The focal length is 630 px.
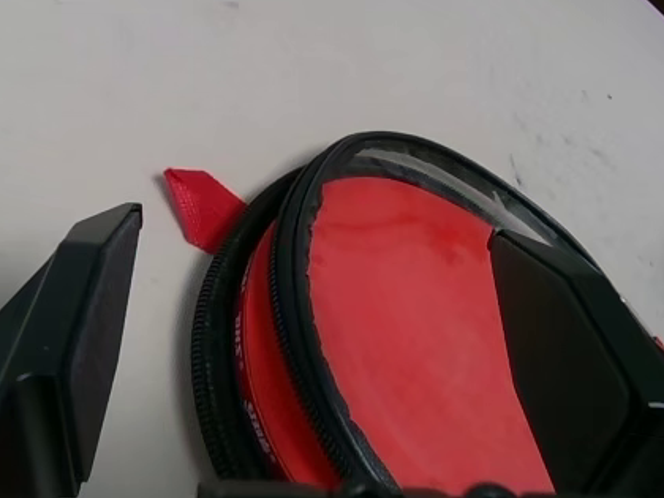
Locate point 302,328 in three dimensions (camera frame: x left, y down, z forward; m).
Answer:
(0.009, 0.022, 0.176)

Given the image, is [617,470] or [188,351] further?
[188,351]

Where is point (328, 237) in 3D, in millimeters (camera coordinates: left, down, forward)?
(2, -4, 223)

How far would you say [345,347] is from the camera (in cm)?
20.7

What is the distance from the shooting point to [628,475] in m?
0.09

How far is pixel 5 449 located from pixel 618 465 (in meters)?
0.08

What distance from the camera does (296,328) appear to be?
176mm

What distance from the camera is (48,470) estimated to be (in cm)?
8.5

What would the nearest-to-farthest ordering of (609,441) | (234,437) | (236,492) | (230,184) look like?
(236,492), (609,441), (234,437), (230,184)

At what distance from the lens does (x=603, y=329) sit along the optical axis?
9.6 cm

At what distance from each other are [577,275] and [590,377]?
0.02 meters

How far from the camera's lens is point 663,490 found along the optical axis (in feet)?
0.28

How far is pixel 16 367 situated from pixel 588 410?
0.259 ft

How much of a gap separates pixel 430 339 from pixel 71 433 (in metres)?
0.16

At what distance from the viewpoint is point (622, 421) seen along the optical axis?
0.285 feet

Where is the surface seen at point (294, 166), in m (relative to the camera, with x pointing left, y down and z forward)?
(0.016, -0.034, 0.255)

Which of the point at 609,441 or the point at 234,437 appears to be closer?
the point at 609,441

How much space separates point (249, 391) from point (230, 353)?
0.01 metres

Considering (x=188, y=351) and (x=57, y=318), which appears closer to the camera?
(x=57, y=318)

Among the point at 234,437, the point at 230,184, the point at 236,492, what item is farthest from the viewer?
the point at 230,184

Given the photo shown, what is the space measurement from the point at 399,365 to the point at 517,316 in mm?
98

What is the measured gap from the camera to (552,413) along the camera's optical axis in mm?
106

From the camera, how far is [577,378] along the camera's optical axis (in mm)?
99
